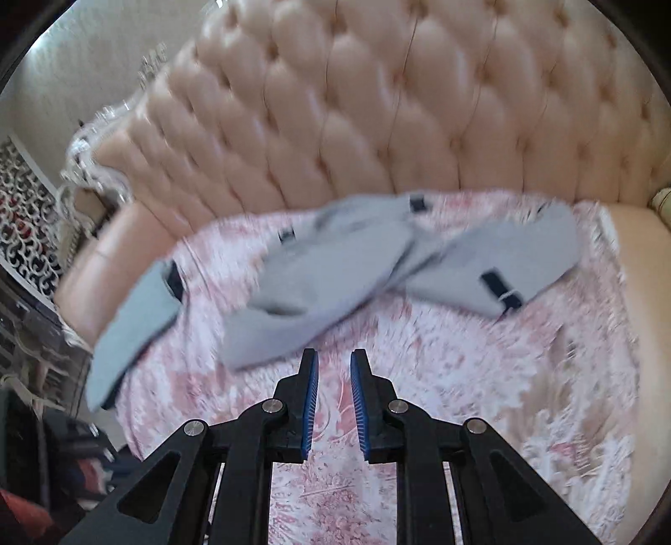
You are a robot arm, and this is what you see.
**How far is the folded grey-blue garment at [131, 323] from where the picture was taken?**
43 centimeters.

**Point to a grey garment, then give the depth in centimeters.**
[378, 260], 30 centimeters

